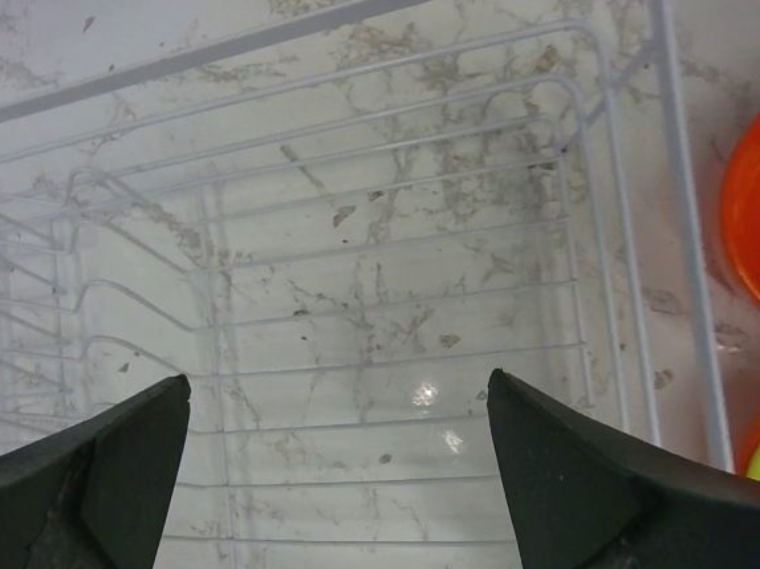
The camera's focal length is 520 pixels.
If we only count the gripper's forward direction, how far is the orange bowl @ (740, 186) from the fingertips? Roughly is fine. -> ~0.08 meters
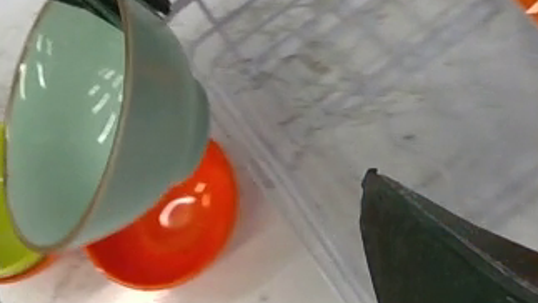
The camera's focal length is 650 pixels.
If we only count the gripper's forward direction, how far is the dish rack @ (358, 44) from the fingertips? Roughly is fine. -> ~0.26 meters
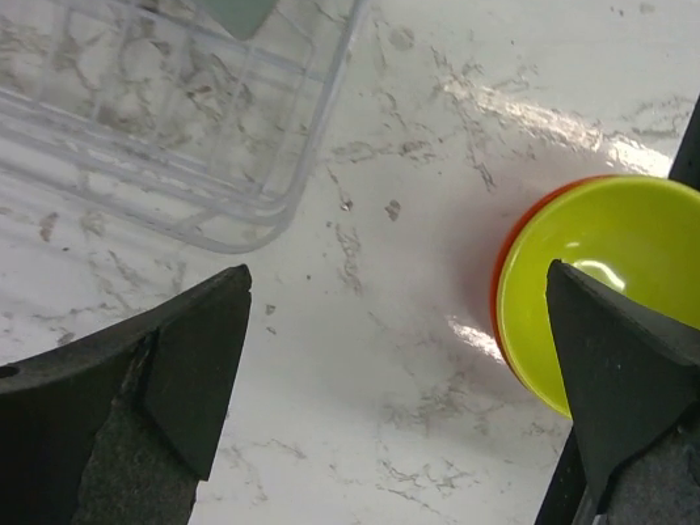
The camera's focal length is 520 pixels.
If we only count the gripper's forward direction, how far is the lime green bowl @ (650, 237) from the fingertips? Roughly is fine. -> ~0.07 meters
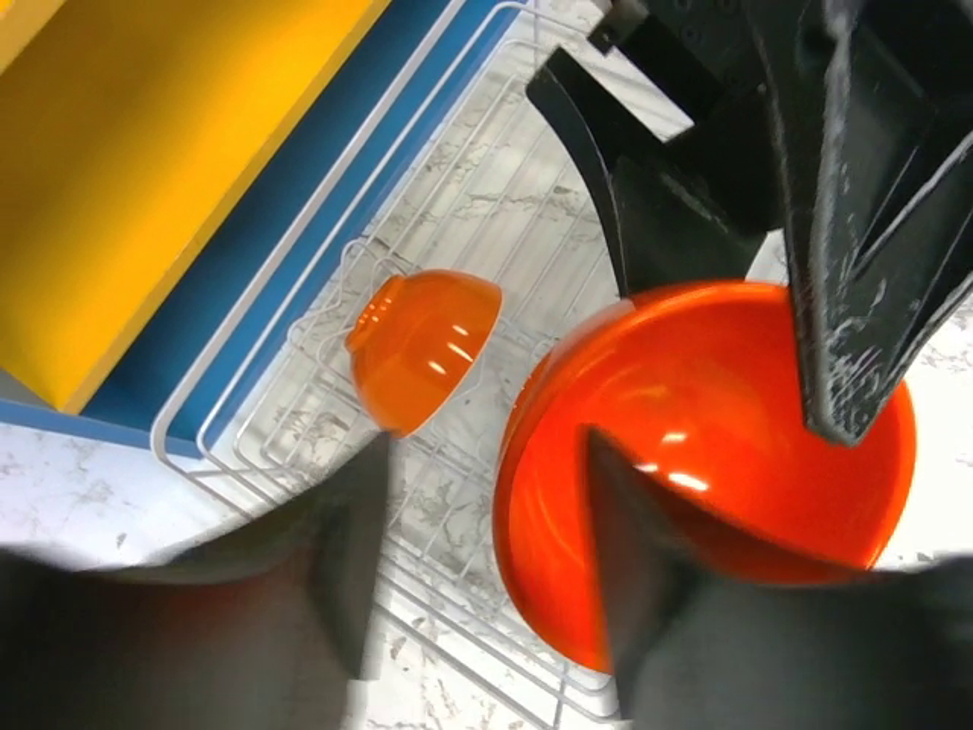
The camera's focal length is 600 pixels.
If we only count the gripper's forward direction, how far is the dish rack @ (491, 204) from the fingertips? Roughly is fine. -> ~0.32 meters
